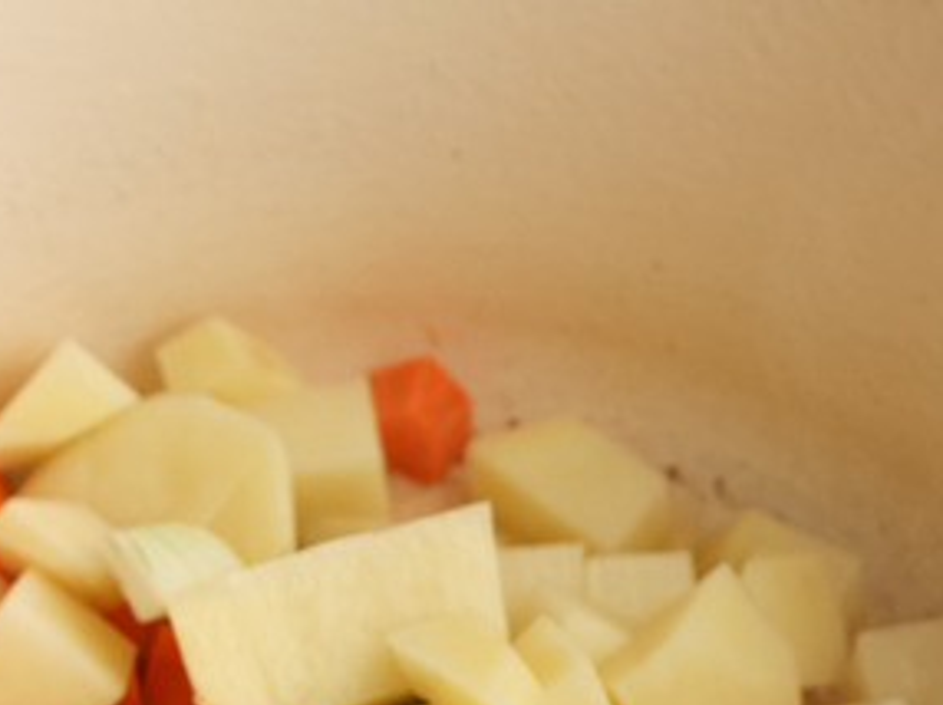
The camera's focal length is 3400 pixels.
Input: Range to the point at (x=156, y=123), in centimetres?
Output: 51.9 centimetres
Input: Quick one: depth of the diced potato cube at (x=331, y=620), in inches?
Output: 19.6 inches
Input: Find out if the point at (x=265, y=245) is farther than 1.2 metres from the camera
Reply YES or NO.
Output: NO
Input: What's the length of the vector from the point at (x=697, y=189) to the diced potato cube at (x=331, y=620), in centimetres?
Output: 9.2 centimetres
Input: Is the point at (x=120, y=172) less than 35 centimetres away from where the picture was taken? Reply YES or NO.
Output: NO
